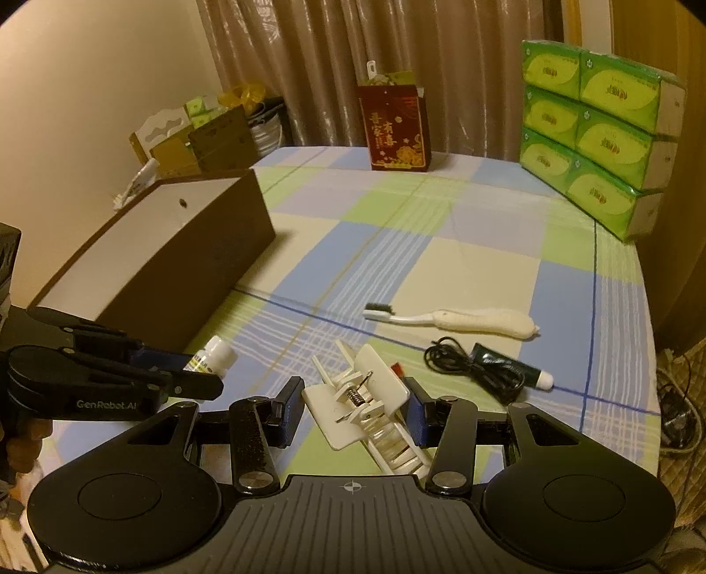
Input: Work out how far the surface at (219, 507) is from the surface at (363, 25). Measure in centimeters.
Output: 158.7 centimeters.
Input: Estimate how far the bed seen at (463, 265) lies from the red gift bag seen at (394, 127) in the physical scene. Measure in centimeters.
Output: 29.0 centimeters.
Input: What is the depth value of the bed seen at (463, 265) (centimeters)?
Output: 37.4 centimeters.
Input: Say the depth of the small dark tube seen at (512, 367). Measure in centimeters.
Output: 25.7 centimeters.
